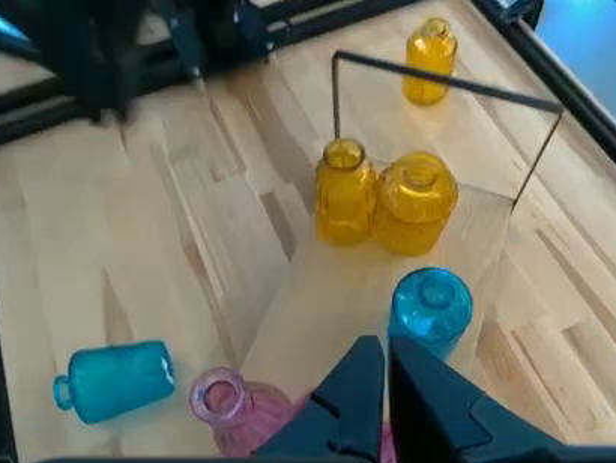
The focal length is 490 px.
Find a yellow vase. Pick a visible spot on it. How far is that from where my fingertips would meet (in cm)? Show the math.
Where the fingertips would meet: at (386, 353), depth ≈ 10.9 cm
Yellow vase: at (344, 172), depth ≈ 41.4 cm
Forward = object depth - fingertip depth = 41.4 - 10.9 = 30.5 cm
Right of the fingertips ≈ -0.5 cm
Down from the fingertips ≈ -10.1 cm
Total distance = sqrt(forward^2 + right^2 + down^2) = sqrt(30.5^2 + (-0.5)^2 + (-10.1)^2) = 32.1 cm
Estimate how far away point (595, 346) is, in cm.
49.1
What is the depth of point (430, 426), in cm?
7.0
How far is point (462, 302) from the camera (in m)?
0.369
